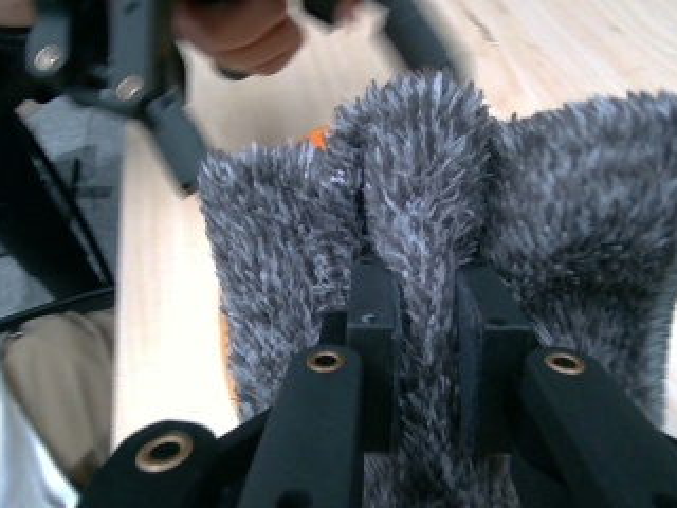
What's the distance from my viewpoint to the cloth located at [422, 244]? 8.0 centimeters
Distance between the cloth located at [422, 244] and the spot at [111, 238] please 129.5 centimeters
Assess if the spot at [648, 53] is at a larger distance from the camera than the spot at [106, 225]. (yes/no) No
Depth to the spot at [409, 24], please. 13.9 centimeters
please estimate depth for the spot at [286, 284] 9.2 centimeters
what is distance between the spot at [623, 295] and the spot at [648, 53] 28.3 centimeters
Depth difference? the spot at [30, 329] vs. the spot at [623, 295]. 25.5 centimeters
